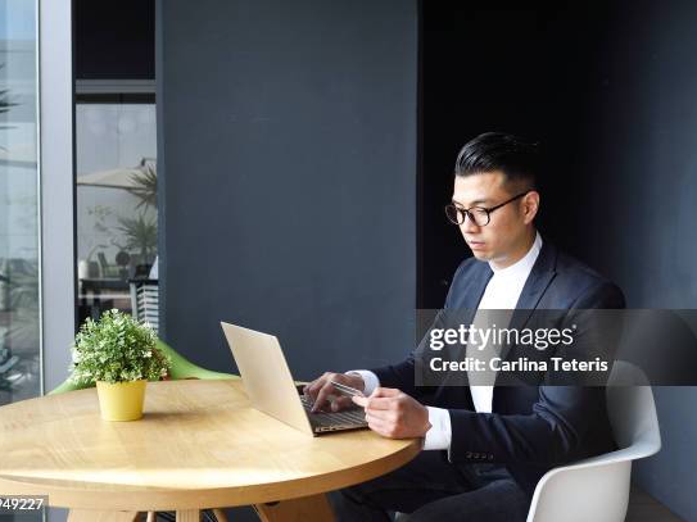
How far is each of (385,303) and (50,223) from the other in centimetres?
148

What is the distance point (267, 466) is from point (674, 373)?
131 inches

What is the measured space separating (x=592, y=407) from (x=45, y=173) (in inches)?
99.2

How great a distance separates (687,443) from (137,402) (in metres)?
3.16

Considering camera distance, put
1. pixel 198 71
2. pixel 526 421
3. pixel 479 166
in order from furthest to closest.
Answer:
1. pixel 198 71
2. pixel 479 166
3. pixel 526 421

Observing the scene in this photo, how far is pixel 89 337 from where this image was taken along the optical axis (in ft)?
6.69

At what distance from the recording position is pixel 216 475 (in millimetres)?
1637

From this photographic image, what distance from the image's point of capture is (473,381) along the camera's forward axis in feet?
8.56

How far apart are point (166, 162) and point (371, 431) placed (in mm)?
2061

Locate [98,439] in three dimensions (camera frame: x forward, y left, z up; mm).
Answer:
(1921, 566, -403)

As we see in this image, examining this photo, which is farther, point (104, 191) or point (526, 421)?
point (104, 191)

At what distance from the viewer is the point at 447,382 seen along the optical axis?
2599 mm

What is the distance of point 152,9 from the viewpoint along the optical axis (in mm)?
7635

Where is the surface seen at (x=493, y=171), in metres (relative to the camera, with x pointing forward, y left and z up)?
(2.48, -0.42, 0.26)

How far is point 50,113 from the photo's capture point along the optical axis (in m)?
3.60

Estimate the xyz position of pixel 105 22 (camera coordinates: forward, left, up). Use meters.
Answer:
(7.73, 2.21, 2.17)

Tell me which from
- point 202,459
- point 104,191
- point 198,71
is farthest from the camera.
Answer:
point 104,191

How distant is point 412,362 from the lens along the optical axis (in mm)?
2694

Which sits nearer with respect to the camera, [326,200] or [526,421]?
[526,421]

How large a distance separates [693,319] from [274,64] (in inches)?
93.3

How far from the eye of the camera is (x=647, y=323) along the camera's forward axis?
463cm

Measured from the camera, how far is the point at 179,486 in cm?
155

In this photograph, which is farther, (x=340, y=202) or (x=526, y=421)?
(x=340, y=202)
